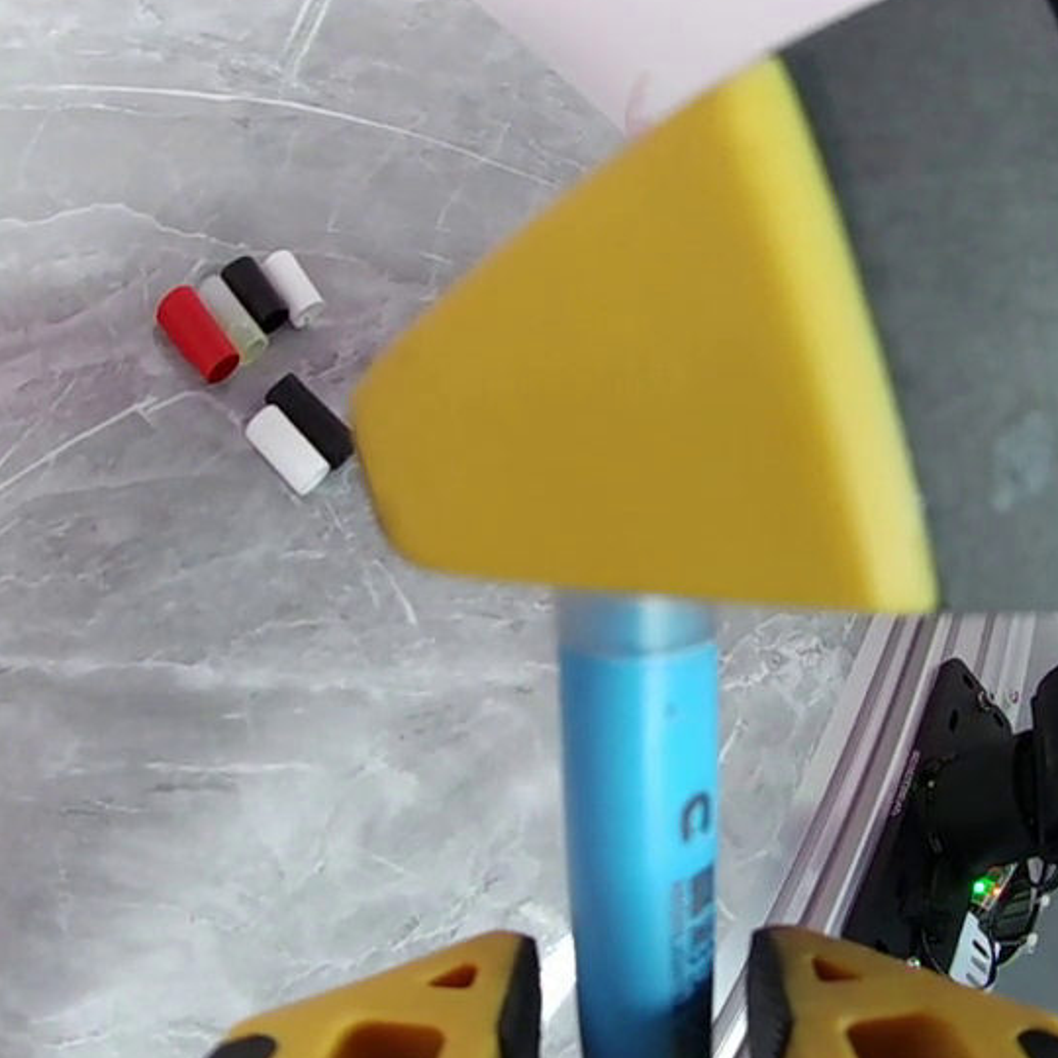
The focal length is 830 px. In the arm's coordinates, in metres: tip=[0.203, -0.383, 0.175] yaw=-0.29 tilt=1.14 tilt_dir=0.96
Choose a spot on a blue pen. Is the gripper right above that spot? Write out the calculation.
Blue pen: pixel (639, 821)
Where the gripper would land: (337, 966)
Error right in the image ≈ -0.018 m (as if seen from straight overhead; perspective puts the point's pixel right of the landing spot)
Error up in the image ≈ 0.011 m
Image right, in the arm's axes = (cos(yaw), sin(yaw)) = (cos(-0.29), sin(-0.29)) = (0.958, -0.286)
Image up, in the arm's axes = (-sin(yaw), cos(yaw)) = (0.286, 0.958)
Move = error right × image right + error up × image up = -0.018 × (0.958, -0.286) + 0.011 × (0.286, 0.958) = (-0.014, 0.016) m
Goal = tip + move = (0.203, -0.383) + (-0.014, 0.016) = (0.189, -0.367) m
Length of the move = √((-0.014)² + 0.016²) = 0.021 m
Lined up (within 0.02 m)? 0.021 ≥ 0.02, so no
